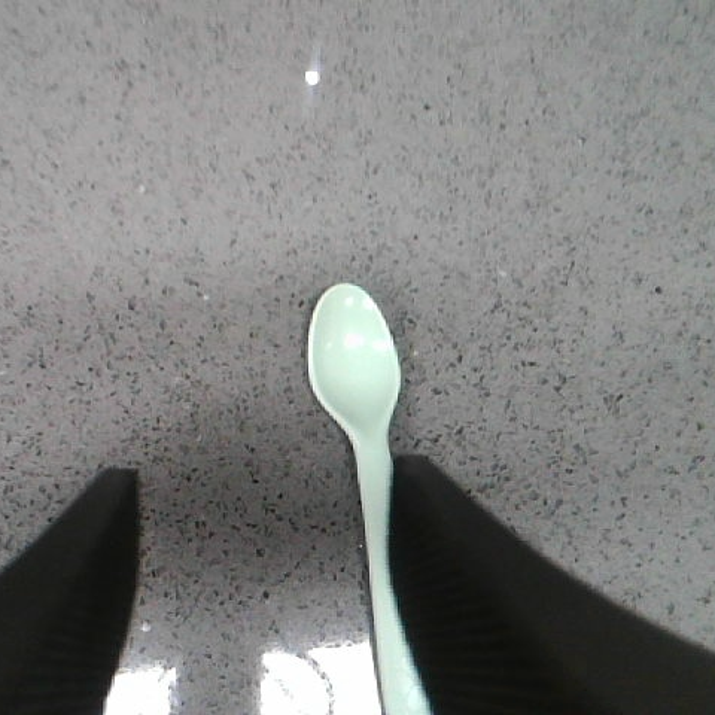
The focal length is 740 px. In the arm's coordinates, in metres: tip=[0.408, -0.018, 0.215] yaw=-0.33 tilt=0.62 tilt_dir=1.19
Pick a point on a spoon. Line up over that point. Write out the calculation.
Spoon: at (352, 350)
Spot straight below the gripper: (235, 507)
Error right in the picture ≈ 0.041 m
Error up in the picture ≈ 0.054 m
Picture right, in the arm's axes = (cos(yaw), sin(yaw)) = (cos(-0.33), sin(-0.33)) = (0.946, -0.324)
Picture up, in the arm's axes = (-sin(yaw), cos(yaw)) = (0.324, 0.946)
Move = error right × picture right + error up × picture up = 0.041 × (0.946, -0.324) + 0.054 × (0.324, 0.946) = (0.056, 0.038) m
New position = tip + move = (0.408, -0.018) + (0.056, 0.038) = (0.464, 0.020) m
Distance to move = √(0.056² + 0.038²) = 0.068 m
Already lined up (within 0.02 m)? 0.068 ≥ 0.02, so no
